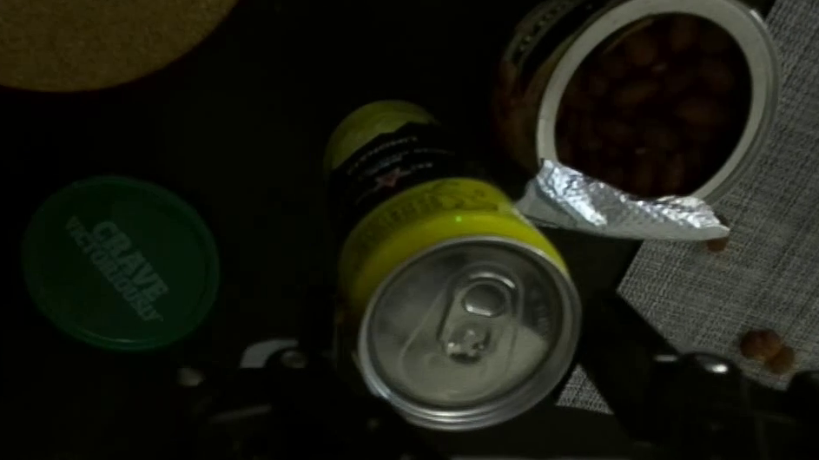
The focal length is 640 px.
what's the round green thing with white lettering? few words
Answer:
a plastic lid
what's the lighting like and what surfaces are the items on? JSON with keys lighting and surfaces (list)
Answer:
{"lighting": "dim", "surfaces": ["dark surface", "grey woven mat"]}
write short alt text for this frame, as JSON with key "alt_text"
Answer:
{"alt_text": "Dim wrist-camera view of a drink can, an opened container of nuts and a plastic lid on a dark surface"}
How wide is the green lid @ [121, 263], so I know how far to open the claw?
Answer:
about 8.8 cm
